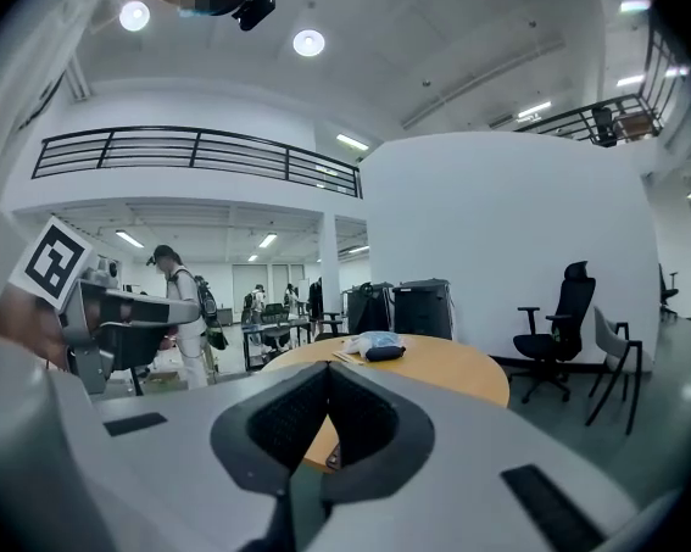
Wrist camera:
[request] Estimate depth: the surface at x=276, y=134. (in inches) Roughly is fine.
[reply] 104 inches
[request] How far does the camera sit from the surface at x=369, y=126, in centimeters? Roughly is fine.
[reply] 402 centimeters
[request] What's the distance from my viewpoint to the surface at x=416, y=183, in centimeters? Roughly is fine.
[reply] 250 centimeters
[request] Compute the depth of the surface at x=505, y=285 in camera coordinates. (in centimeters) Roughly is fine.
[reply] 168 centimeters
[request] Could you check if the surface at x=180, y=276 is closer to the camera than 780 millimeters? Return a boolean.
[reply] false
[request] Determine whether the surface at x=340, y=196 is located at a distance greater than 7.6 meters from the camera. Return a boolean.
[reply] false
